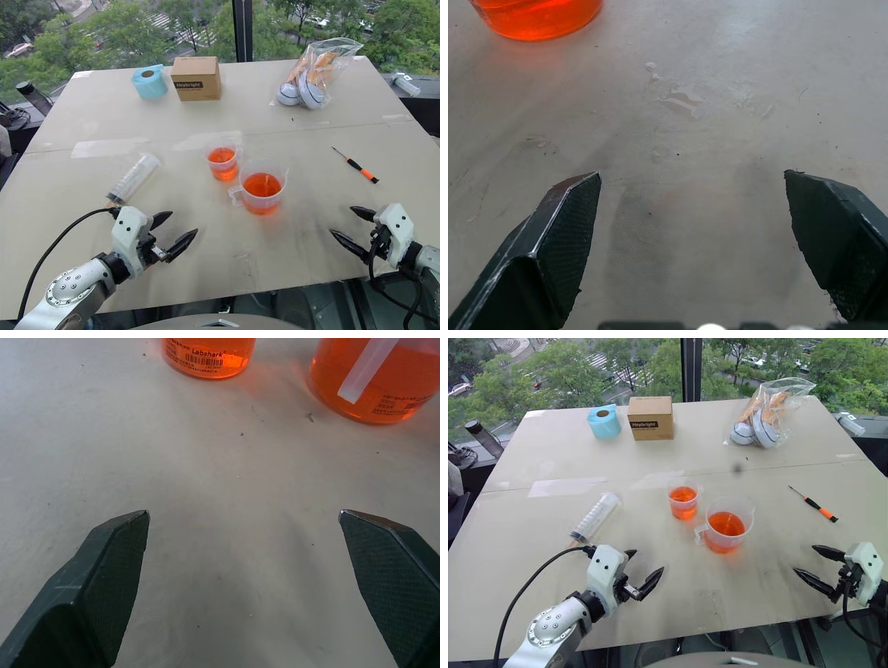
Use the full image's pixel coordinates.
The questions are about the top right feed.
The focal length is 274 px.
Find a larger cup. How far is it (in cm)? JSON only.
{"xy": [536, 15], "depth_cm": 15.0}
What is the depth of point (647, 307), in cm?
9.3
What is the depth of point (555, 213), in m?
0.068
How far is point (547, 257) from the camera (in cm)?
6.2
